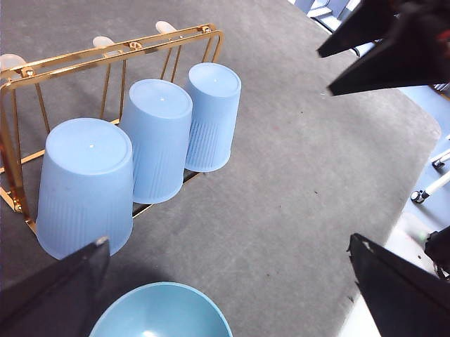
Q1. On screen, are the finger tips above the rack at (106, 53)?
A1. no

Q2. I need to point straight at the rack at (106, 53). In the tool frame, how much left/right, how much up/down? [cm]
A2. left by 10.2 centimetres, then up by 6.8 centimetres

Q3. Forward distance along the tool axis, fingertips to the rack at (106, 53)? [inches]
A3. 6.8 inches

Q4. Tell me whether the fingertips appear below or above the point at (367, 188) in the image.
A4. below

